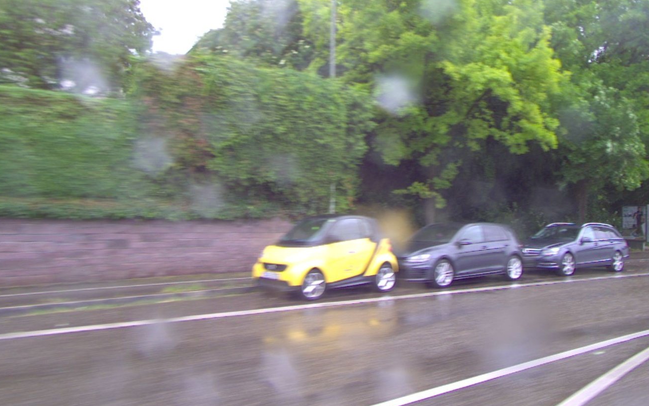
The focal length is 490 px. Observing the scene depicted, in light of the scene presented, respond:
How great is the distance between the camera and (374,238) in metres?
9.73

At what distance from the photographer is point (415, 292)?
32.7 ft

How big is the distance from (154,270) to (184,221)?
127cm

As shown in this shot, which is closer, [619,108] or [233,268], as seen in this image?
[233,268]

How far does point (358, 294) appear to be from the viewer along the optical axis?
9.08 meters

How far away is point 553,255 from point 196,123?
10070mm

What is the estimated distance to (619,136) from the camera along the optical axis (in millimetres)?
17042

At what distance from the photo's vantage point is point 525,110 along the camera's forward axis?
15.7m

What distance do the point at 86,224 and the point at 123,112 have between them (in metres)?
2.42

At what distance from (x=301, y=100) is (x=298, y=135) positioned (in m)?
0.87

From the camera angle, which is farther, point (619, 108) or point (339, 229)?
point (619, 108)

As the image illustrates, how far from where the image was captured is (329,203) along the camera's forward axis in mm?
13991

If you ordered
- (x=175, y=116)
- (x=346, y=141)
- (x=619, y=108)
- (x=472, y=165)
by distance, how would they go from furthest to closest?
(x=472, y=165), (x=619, y=108), (x=346, y=141), (x=175, y=116)

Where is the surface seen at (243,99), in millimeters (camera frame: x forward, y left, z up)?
(11467, 1899, 2325)

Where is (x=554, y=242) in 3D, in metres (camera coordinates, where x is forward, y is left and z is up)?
(13.61, -6.38, -1.06)

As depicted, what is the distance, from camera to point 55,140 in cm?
945

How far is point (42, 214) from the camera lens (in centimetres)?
959

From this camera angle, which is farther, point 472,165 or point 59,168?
point 472,165

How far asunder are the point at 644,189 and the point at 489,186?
1666 centimetres

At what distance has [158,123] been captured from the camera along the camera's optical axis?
10.7m

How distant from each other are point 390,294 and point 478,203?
15.4 m

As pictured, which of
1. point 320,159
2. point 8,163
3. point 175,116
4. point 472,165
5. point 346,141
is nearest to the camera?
point 8,163

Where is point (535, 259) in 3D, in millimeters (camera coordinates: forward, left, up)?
(13656, -5875, -1509)
